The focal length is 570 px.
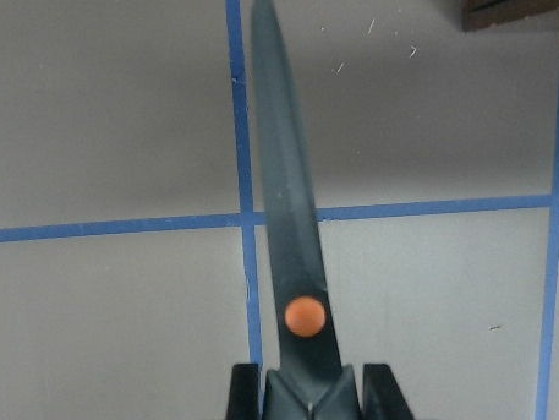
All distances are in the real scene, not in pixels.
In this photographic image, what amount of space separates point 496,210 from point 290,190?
320mm

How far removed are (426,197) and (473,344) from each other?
0.12m

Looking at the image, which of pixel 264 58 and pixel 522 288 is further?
pixel 522 288

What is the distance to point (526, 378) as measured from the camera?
0.46 metres

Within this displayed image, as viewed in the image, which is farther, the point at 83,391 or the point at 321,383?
the point at 83,391

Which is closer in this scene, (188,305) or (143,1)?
(143,1)

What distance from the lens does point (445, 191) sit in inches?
16.73

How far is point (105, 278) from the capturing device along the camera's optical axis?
1.341 ft

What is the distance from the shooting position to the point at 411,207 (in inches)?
16.72

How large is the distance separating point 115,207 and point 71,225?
1.35 inches

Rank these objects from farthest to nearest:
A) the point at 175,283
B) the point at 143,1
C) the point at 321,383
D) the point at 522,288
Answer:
the point at 522,288 → the point at 175,283 → the point at 143,1 → the point at 321,383

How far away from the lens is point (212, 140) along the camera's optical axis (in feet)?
1.32

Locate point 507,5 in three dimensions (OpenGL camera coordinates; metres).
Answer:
(0.131, 0.117, -0.333)

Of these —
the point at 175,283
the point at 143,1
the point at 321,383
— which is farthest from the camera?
the point at 175,283

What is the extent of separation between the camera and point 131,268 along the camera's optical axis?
410 millimetres

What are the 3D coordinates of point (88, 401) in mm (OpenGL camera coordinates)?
(-144, -144, -418)

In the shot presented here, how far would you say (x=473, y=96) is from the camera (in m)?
0.42

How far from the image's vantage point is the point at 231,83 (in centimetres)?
39.9

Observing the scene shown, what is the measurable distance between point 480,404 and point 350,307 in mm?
138

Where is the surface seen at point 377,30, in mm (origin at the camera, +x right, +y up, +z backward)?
(68, 126, -403)

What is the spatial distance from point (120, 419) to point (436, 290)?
0.855 ft

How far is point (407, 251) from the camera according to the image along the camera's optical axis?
1.409 ft

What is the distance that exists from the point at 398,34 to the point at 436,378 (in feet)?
0.86
